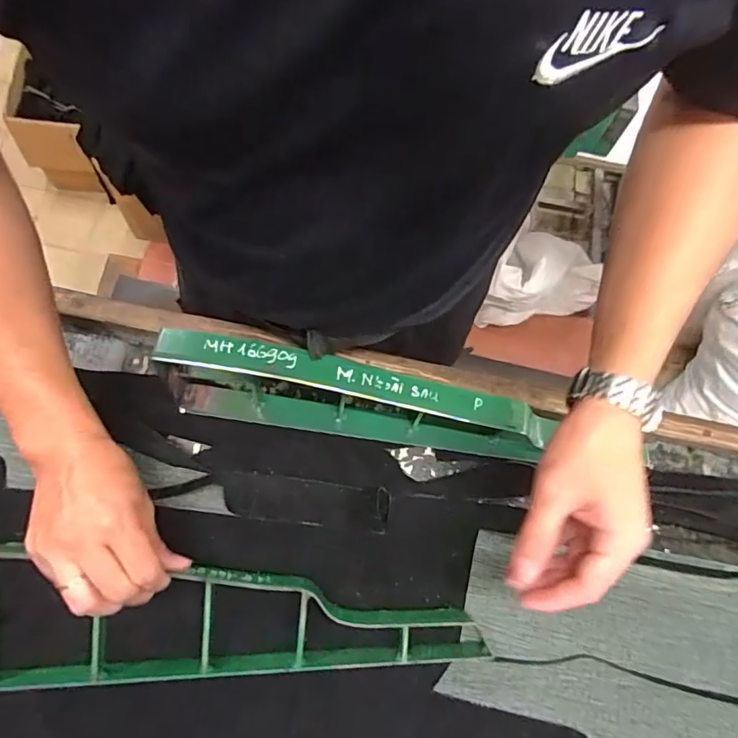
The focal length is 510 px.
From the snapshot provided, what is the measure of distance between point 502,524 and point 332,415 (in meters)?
0.20

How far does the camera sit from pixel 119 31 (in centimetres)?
18.7

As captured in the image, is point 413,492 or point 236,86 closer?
point 236,86

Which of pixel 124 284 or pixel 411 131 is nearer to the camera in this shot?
pixel 411 131

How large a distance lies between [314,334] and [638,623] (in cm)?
38.7

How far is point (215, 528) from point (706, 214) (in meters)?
0.44

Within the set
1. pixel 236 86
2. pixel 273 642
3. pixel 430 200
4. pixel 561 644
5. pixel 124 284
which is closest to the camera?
pixel 236 86

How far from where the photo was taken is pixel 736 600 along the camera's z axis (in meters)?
0.48

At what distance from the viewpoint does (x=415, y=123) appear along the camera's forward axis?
8.90 inches

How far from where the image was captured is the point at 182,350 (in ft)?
1.37

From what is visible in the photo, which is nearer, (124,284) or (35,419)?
(35,419)

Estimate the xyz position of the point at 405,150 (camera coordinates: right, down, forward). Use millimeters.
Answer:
(16, -98, 239)

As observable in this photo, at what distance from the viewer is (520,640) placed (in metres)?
0.44

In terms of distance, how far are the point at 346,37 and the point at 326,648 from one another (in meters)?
0.40

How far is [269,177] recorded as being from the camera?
0.25 meters

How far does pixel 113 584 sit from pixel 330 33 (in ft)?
1.15

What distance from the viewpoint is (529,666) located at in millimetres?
436

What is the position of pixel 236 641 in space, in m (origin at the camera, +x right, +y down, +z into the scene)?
(-0.108, 0.221, 0.399)

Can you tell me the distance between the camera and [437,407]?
1.490 ft

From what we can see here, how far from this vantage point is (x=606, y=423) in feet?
1.12

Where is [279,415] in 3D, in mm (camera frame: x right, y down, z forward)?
(-94, 50, 531)

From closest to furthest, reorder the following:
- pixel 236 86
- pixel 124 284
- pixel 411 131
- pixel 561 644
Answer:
pixel 236 86 → pixel 411 131 → pixel 561 644 → pixel 124 284

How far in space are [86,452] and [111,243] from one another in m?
1.45
